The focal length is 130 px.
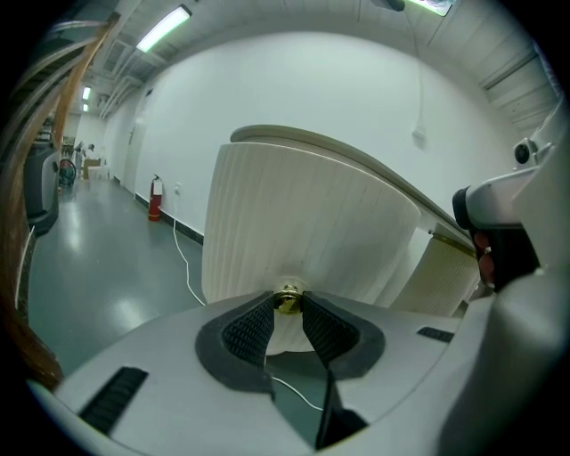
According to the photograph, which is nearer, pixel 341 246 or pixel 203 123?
pixel 341 246

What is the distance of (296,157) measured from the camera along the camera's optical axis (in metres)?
0.095

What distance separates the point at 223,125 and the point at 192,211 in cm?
76.3

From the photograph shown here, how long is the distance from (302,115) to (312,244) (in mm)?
962

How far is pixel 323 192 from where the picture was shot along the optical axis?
95mm

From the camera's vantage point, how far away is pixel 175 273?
0.686 meters

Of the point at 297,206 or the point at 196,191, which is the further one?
the point at 196,191

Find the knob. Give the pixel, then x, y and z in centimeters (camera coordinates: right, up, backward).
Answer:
[287, 300], at (0.0, -5.8, -9.6)

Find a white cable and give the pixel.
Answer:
[183, 258]

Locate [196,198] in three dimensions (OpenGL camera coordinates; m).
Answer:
(-0.768, 0.239, -1.002)

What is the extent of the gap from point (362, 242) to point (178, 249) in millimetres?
1226

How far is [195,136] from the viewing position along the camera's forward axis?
917mm

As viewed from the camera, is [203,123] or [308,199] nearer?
[308,199]

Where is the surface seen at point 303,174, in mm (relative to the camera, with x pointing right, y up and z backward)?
(12, 39, -95)

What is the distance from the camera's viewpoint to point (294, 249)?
10.3cm

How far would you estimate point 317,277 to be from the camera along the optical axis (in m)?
0.105

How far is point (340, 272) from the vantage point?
0.106 metres

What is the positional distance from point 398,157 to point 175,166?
179.9 centimetres

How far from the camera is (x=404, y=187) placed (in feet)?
0.619
